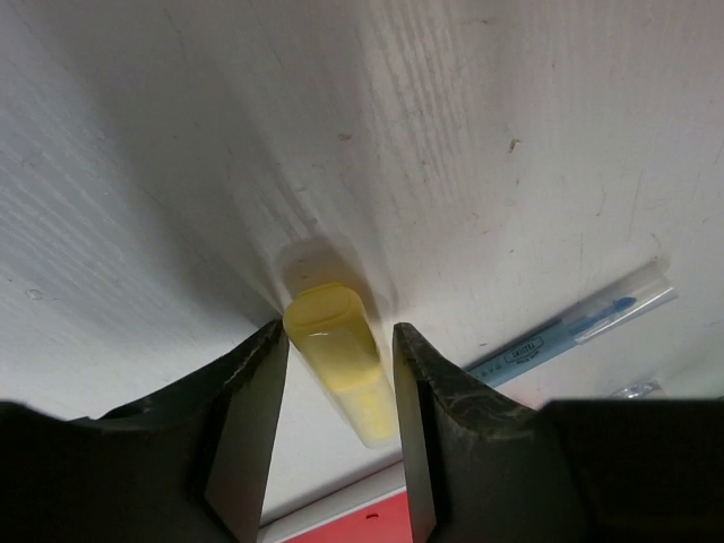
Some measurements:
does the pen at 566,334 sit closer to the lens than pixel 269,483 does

Yes.

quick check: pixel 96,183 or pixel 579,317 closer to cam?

pixel 96,183

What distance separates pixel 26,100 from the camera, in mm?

83

